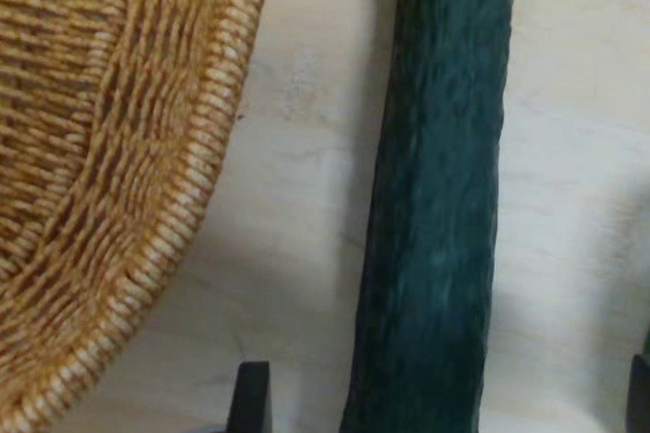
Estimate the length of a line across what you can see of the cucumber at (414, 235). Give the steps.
True span: about 3.6 cm
Endpoints: (367, 230), (495, 245)
Span in the image = sqrt((495 - 367)^2 + (245 - 230)^2) = 129 px
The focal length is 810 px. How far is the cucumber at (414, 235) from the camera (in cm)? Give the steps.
Distance = focal length * true span / span in the image = 810 * 3.6 / 129 = 22.6 cm
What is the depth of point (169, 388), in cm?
24.9
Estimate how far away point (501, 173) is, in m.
0.258
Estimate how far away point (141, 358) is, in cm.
24.9
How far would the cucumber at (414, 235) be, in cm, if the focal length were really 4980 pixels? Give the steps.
Distance = focal length * true span / span in the image = 4980 * 3.6 / 129 = 139.0 cm
